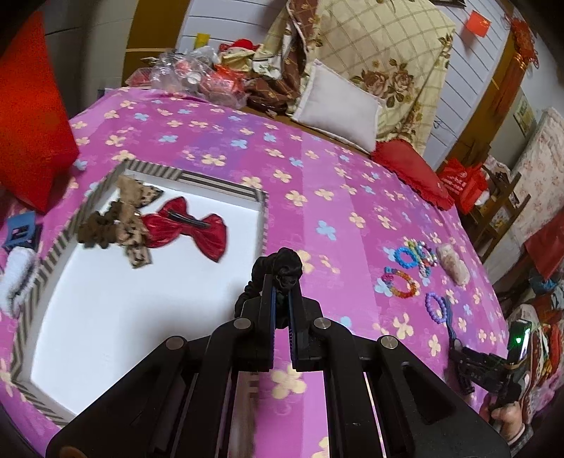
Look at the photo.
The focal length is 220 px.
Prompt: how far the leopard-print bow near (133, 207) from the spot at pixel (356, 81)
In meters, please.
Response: 1.102 m

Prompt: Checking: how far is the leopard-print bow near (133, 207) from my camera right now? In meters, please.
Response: 0.207 m

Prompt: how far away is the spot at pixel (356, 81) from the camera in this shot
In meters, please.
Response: 0.840 m

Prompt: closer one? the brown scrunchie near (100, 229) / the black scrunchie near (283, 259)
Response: The black scrunchie

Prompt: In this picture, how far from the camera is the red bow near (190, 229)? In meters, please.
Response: 0.239 m

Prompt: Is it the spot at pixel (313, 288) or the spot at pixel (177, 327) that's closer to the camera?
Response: The spot at pixel (177, 327)

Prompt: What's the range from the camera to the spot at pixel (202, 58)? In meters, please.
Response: 0.628 m

